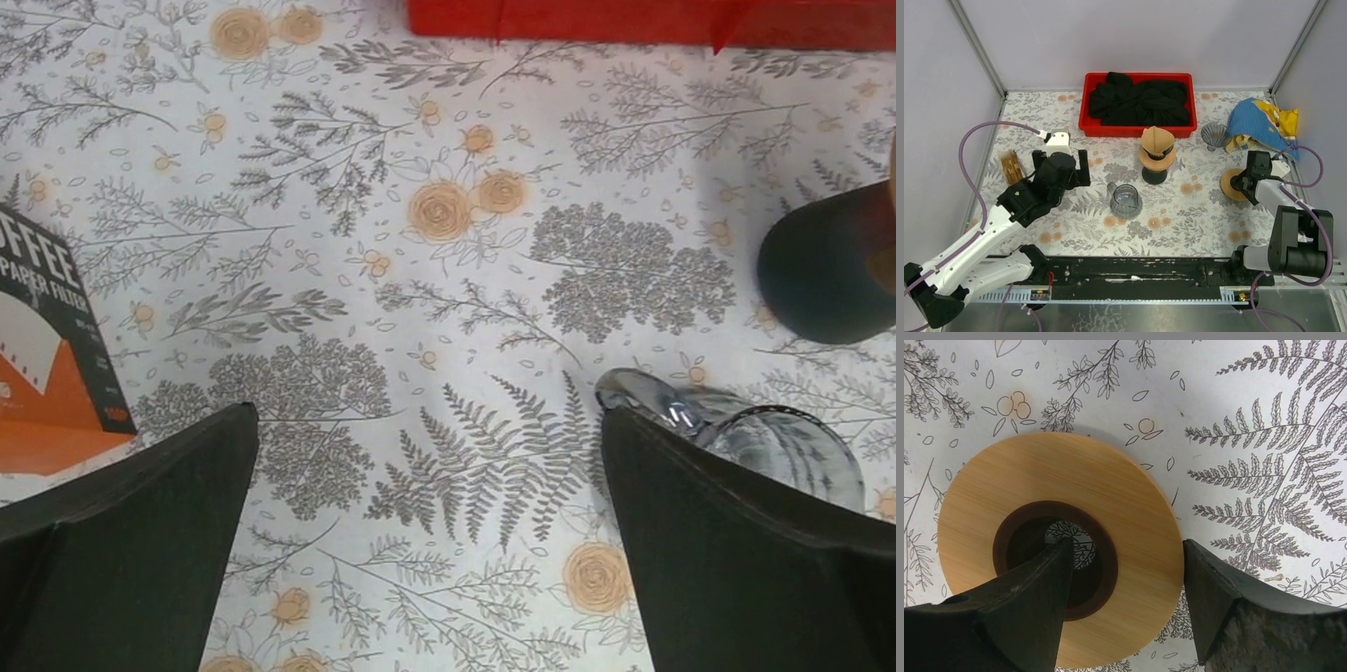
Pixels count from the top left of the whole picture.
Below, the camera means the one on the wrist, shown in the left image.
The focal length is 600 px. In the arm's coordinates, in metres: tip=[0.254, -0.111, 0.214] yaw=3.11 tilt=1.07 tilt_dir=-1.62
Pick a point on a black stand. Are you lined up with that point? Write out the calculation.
Black stand: pixel (823, 267)
Spot straight below the gripper: (425, 444)
Gap right in the picture ≈ 0.216 m
Gap up in the picture ≈ 0.094 m
Picture right, in the arm's axes = (cos(yaw), sin(yaw)) = (cos(3.11), sin(3.11)) = (-1.000, 0.032)
Picture up, in the arm's axes = (-sin(yaw), cos(yaw)) = (-0.032, -1.000)
Move = gap right × picture right + gap up × picture up = 0.216 × (-1.000, 0.032) + 0.094 × (-0.032, -1.000) = (-0.219, -0.087) m
New position = tip + move = (0.254, -0.111) + (-0.219, -0.087) = (0.035, -0.198) m
Distance to move = √((-0.219)² + (-0.087)²) = 0.236 m
Lined up (within 0.02 m)? 0.236 ≥ 0.02, so no
